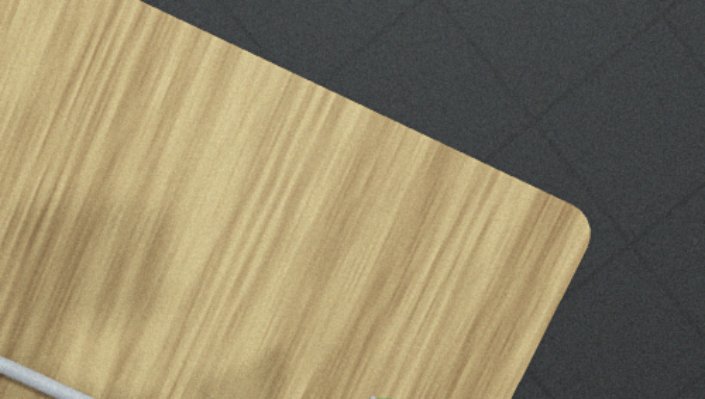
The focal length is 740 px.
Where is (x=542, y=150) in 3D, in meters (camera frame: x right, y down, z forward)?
(0.069, -0.018, 0.266)

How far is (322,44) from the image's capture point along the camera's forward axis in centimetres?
26.0

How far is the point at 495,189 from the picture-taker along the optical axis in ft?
0.876

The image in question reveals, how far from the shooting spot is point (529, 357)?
0.900ft

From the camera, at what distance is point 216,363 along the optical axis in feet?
0.890

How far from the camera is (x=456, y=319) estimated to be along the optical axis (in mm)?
272

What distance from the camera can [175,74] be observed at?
0.851ft

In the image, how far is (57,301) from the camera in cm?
26.7

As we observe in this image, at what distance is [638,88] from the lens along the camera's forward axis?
26.5cm

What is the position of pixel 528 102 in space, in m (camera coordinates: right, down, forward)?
(0.063, -0.035, 0.264)

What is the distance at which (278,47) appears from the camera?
260 mm
